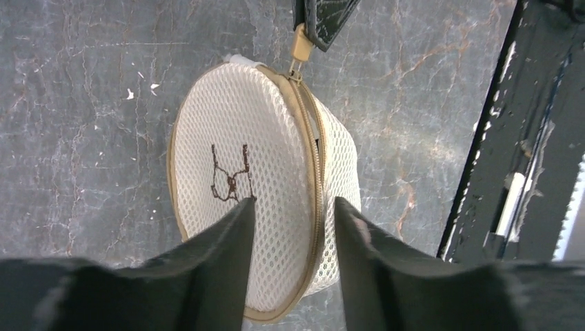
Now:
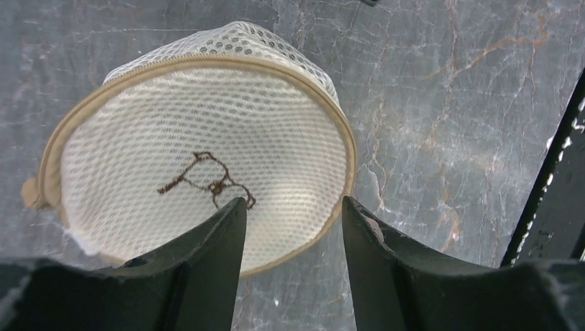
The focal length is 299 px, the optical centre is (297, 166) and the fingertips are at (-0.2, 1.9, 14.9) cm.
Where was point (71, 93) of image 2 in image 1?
[68, 103]
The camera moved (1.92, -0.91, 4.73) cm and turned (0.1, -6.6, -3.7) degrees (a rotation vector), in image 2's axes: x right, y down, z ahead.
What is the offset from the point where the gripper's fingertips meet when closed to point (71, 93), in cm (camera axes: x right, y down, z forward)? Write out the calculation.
In image 1: (68, 103)
Lens distortion: small
With the camera's turn undone = (68, 103) rotated by (-0.1, 6.6, 3.7) degrees = (123, 96)
Shift in x = 123 - 71 = 52 px
Pixels from centre = 123 - 297 = -174 px
Depth = (focal length * move right - pixels from centre * move ahead) / shift = (299 * 1.92 - (-174) * 4.73) / 52 = (574.08 - (-823.02)) / 52 = 1397.1 / 52 = 26.9 cm
Right of the camera ~ -20.6 cm
Down from the camera ~ -6.7 cm
Offset = (right, down, depth) - fingertips = (-20.6, -6.7, 26.9) - (-0.2, 1.9, 14.9) = (-20.4, -8.6, 12.0) cm
Is that point where the fingertips would close? no
